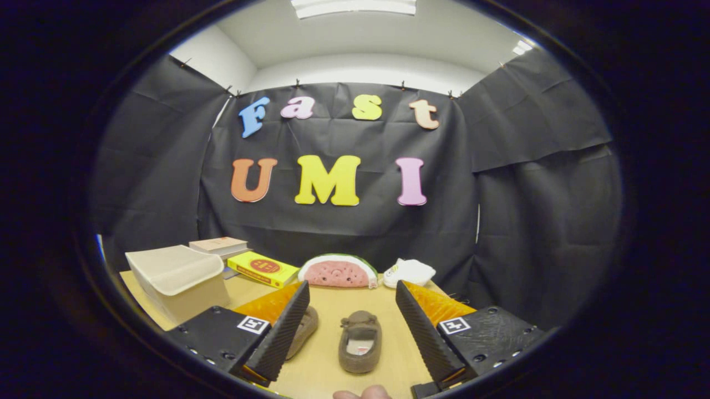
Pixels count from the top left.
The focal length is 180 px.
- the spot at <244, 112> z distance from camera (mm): 970
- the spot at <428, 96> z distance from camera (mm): 1019
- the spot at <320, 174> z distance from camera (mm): 966
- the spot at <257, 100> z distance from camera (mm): 989
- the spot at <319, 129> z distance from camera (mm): 988
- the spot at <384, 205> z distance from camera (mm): 940
